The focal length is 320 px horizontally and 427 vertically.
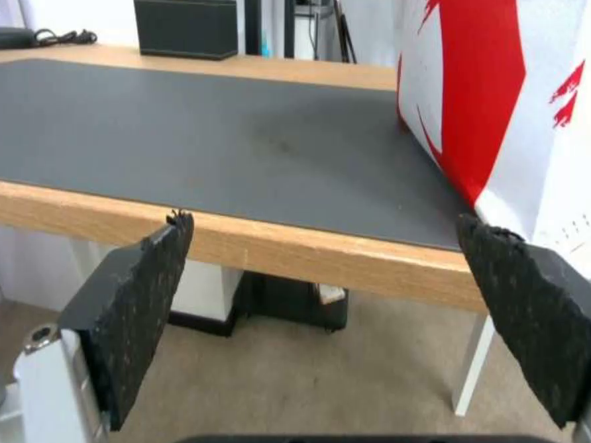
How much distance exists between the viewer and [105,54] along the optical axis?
76.0 cm

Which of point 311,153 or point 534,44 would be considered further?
point 311,153

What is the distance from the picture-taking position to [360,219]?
24.3 cm

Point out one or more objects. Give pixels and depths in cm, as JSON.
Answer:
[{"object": "bag", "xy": [512, 87], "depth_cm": 17.4}]

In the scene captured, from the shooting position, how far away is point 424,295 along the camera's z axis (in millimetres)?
216

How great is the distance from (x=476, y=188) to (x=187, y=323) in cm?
118.8

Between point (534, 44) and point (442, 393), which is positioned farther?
point (442, 393)

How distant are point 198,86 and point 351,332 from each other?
0.946 metres

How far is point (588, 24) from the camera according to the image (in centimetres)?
15.0

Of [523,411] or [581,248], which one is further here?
[523,411]

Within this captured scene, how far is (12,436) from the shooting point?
65 mm

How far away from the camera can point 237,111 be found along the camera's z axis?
44.3cm

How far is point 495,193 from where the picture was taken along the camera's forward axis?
19.6 centimetres

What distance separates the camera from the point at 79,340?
0.073m

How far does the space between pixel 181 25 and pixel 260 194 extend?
0.597 meters

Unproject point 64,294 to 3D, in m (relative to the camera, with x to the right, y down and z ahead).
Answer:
(-0.904, 0.215, 1.269)

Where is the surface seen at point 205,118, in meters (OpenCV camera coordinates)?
(-0.116, -0.100, 0.418)
